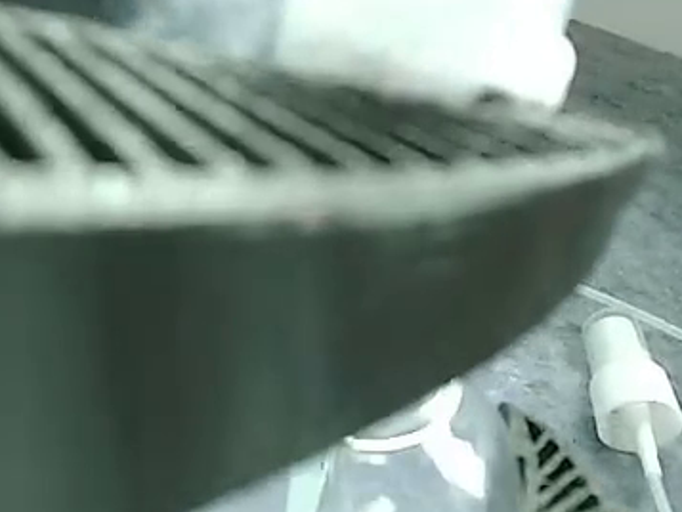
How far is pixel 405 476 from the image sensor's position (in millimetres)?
102

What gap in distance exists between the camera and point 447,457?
10.2 centimetres

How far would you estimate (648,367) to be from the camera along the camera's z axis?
0.259m

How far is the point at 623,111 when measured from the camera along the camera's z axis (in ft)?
1.327

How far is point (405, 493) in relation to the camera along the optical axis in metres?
0.102

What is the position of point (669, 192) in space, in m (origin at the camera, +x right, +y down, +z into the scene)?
(0.135, -0.026, 0.364)

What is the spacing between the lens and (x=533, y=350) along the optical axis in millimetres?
285

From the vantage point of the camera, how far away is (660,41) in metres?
0.452

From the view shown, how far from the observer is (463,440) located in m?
0.103

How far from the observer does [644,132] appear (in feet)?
1.294
